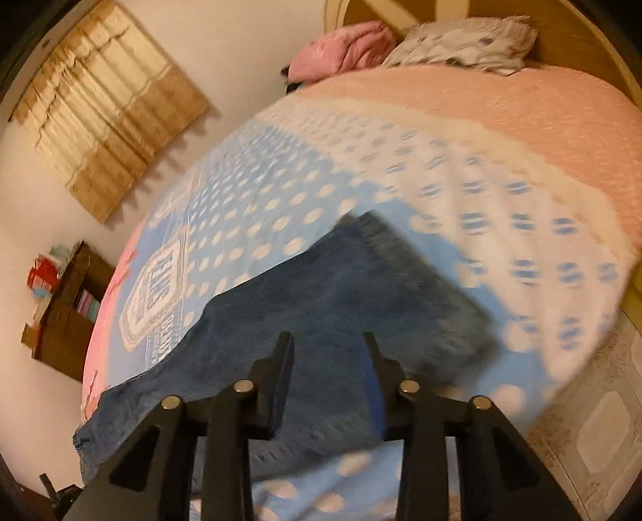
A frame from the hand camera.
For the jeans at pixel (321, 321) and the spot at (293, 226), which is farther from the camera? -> spot at (293, 226)
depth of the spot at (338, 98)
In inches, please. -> 25.9
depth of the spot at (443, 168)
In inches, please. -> 10.5
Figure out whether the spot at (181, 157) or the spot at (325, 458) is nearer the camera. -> spot at (325, 458)
